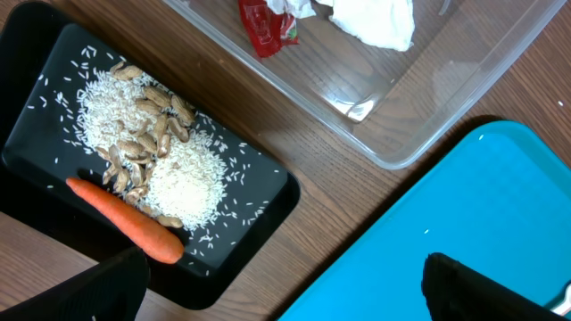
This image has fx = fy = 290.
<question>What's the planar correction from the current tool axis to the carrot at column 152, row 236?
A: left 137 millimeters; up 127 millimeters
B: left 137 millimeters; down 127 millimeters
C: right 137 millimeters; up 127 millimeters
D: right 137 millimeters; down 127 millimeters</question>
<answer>B</answer>
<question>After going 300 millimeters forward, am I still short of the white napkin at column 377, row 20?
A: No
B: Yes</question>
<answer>A</answer>
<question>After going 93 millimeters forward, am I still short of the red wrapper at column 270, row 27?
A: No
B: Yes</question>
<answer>B</answer>
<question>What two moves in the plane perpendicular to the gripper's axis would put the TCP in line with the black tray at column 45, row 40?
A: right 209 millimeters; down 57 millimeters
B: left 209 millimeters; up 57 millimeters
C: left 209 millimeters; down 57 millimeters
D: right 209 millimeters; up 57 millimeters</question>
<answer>B</answer>
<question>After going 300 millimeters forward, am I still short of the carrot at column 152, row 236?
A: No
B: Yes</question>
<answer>A</answer>
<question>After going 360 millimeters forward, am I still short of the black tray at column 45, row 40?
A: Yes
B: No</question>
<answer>B</answer>
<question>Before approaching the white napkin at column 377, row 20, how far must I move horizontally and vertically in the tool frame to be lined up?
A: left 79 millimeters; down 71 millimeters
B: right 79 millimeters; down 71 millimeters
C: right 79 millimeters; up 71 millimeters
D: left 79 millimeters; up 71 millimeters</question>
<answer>C</answer>
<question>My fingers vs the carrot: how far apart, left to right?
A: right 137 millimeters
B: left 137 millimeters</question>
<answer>B</answer>
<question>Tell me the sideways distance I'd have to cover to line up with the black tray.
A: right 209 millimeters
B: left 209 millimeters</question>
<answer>B</answer>
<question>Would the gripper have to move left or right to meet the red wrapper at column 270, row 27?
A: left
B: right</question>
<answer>A</answer>
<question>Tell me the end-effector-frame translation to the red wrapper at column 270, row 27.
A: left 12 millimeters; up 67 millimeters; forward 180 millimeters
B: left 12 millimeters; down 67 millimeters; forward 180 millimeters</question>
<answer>A</answer>
